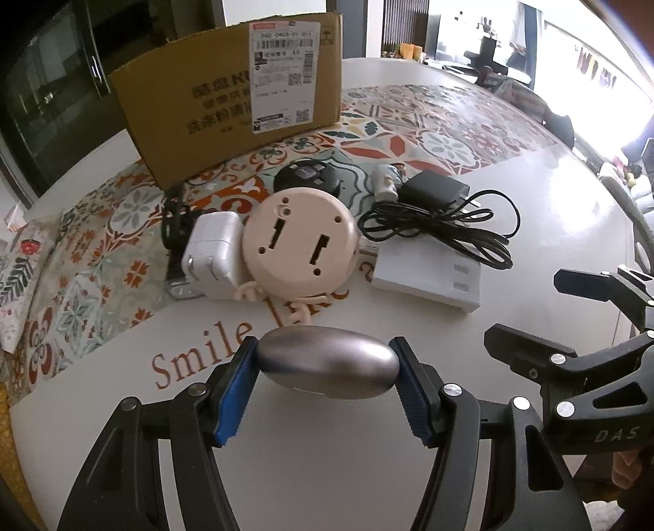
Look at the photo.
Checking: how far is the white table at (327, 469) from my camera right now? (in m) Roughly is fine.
0.11 meters
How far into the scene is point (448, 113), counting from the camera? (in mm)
325 millimeters
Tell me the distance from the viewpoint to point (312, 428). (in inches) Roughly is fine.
5 inches
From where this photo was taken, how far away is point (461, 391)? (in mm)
69 millimeters
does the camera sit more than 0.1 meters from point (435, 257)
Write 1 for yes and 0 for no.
1
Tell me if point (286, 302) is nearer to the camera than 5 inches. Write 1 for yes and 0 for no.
0
